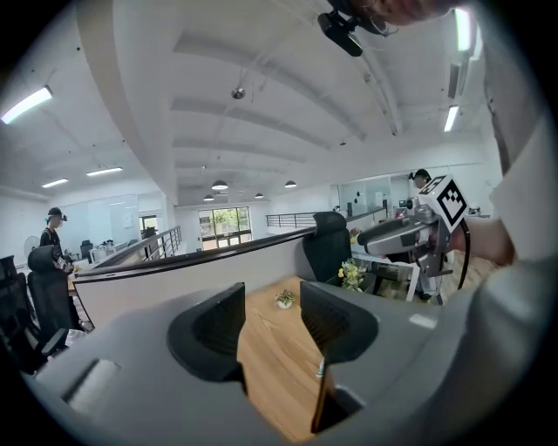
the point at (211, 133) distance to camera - 3.31 metres
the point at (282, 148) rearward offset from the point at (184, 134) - 2.04 metres
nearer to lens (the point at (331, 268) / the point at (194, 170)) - The point at (331, 268)
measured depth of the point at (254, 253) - 0.74 metres
